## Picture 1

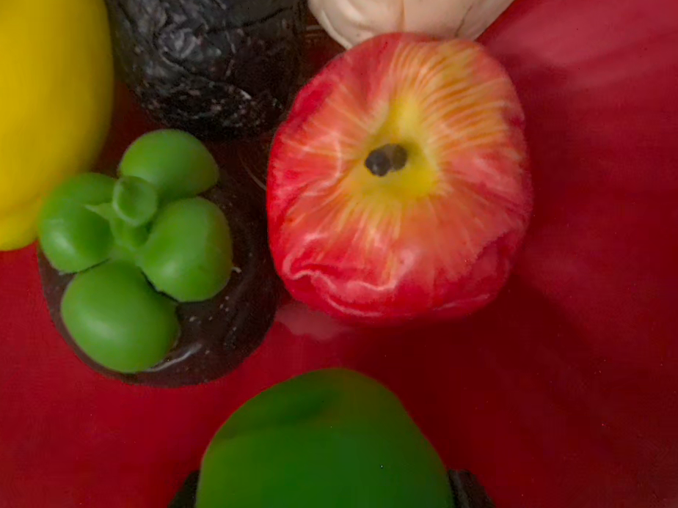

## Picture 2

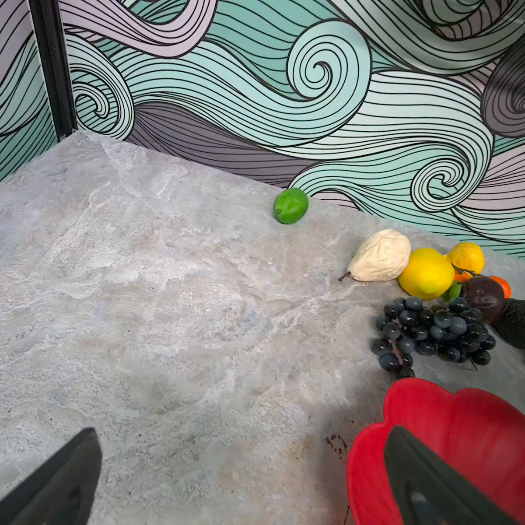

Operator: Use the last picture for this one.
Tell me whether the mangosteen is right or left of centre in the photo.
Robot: right
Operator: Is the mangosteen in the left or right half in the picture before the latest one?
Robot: left
